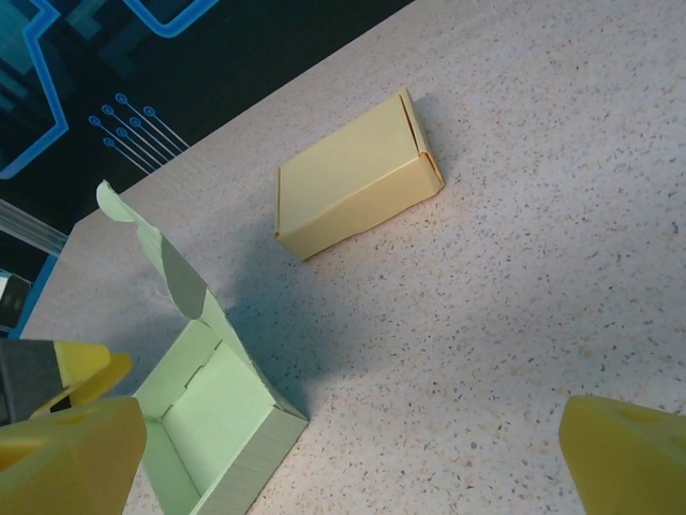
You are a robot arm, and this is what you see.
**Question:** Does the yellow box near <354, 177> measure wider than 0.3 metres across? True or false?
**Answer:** False

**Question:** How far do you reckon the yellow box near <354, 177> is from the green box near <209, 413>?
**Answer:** 0.242 metres

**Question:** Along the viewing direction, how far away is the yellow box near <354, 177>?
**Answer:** 0.356 metres

